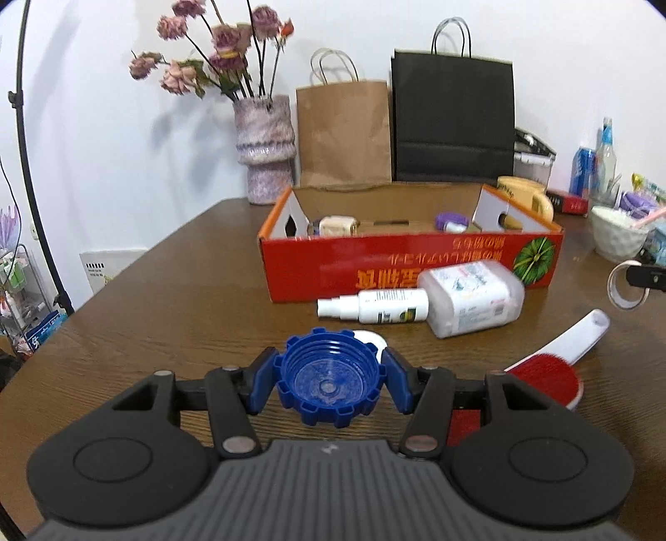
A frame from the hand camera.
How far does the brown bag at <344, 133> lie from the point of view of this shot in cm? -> ~60.1 cm
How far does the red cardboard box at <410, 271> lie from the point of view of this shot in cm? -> ~28.6 cm
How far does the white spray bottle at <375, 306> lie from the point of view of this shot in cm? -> ~25.5 cm
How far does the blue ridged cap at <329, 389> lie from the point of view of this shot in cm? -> ~13.5 cm
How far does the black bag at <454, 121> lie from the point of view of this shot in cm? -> ~51.6 cm
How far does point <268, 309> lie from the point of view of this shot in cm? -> ~29.9 cm
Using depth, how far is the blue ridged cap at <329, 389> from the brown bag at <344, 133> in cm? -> ~58.5 cm
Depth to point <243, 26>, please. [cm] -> ~40.6 cm
